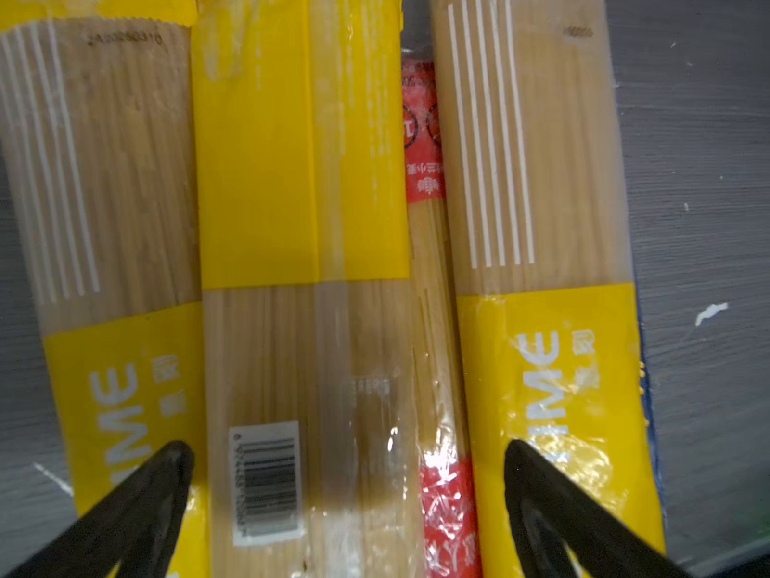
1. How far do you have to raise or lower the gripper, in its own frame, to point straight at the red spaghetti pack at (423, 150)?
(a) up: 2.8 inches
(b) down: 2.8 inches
a
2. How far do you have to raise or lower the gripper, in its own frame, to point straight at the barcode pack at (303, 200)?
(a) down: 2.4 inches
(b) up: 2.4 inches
b
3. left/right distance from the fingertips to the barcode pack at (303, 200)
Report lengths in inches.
Left: 0.5 inches.
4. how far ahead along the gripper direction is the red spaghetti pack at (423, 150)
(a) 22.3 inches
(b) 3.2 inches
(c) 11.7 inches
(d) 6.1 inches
b
